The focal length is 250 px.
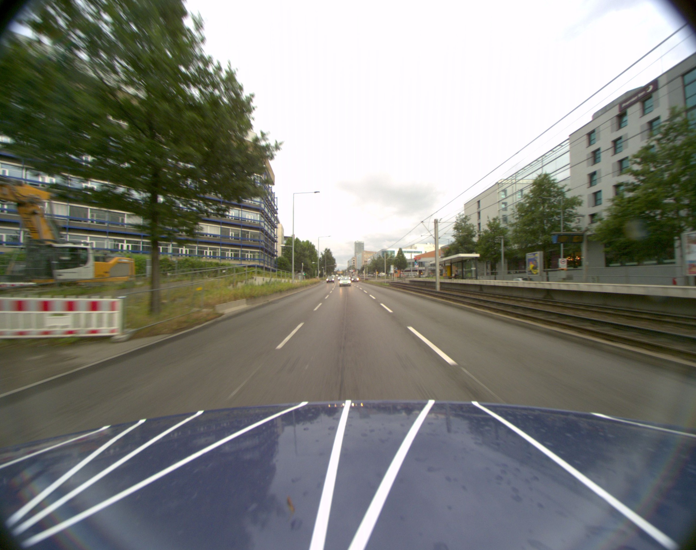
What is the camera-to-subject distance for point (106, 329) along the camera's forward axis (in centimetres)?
623

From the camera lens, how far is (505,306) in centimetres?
1243

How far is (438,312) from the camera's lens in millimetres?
10254

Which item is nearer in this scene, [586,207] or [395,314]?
[395,314]

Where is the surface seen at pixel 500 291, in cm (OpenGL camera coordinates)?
(1323, -144, -2134)

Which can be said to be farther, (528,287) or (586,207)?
(586,207)

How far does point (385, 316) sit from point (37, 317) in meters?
9.43

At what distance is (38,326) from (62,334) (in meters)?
0.62

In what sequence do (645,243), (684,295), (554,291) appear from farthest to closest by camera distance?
(645,243) → (554,291) → (684,295)

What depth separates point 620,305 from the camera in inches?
458

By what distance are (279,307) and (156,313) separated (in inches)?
239

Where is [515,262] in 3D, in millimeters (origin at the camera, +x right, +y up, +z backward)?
(36701, 2760, -53805)

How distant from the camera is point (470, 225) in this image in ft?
179

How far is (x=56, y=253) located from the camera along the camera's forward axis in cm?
1147

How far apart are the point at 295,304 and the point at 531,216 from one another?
33994mm

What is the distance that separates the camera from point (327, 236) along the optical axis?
202 ft

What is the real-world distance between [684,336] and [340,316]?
10.1 meters

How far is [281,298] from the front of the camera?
17840mm

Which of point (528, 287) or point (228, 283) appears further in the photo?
point (528, 287)

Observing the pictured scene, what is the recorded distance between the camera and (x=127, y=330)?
7.07 meters

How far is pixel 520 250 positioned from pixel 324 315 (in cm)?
4421

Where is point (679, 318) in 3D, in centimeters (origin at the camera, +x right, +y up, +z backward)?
(1268, -166, -936)

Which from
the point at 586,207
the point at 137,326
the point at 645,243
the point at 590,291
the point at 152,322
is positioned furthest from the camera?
the point at 586,207
